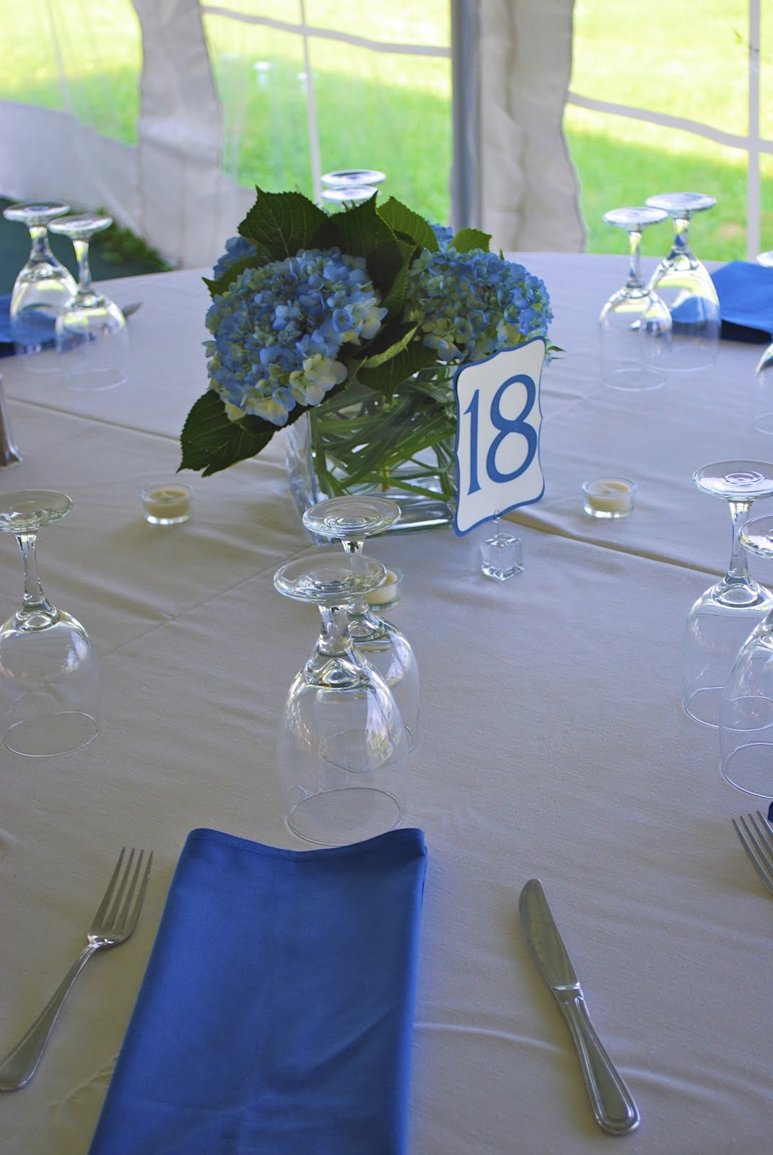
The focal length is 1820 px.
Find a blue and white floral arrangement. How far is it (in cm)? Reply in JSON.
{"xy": [350, 335], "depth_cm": 151.0}
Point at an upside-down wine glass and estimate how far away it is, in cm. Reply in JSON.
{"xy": [338, 716], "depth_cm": 124.8}
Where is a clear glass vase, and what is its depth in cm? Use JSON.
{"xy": [382, 448], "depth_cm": 161.4}
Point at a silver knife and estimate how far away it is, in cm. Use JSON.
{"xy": [576, 1014], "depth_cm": 111.8}
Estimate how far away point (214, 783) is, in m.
1.321
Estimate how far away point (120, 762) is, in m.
1.349
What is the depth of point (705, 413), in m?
1.894
